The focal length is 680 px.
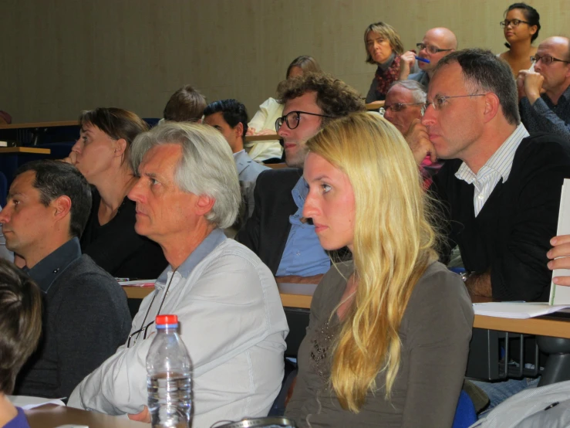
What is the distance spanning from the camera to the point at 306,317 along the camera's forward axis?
225 cm

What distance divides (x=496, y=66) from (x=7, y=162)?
469cm

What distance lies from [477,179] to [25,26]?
8733 mm

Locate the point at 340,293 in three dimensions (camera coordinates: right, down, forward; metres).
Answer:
(0.14, 0.20, 1.71)

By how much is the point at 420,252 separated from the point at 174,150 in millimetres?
951

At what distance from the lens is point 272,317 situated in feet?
6.23

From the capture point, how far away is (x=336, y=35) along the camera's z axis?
763 cm

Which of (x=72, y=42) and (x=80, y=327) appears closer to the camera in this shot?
(x=80, y=327)

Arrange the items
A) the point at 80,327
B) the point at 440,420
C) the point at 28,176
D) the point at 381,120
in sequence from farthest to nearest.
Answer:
the point at 28,176 > the point at 80,327 > the point at 381,120 > the point at 440,420

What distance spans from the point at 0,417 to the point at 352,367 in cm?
71

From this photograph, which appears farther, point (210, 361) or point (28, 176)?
point (28, 176)

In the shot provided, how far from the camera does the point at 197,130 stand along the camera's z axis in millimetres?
2219

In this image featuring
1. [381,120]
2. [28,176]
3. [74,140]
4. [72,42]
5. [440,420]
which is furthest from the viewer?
[72,42]

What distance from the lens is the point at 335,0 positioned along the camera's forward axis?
762 cm

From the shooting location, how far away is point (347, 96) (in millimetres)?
3215

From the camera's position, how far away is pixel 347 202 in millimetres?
1593

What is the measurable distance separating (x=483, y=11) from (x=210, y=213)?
5.42 meters

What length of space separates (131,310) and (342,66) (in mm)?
5393

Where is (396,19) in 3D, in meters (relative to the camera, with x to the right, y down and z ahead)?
(1.18, -2.06, 7.18)

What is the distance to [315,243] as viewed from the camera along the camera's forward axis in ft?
9.94

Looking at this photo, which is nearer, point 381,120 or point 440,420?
point 440,420

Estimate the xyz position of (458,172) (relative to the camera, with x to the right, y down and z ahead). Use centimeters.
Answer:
(69, -17, 271)

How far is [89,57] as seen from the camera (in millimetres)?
9305
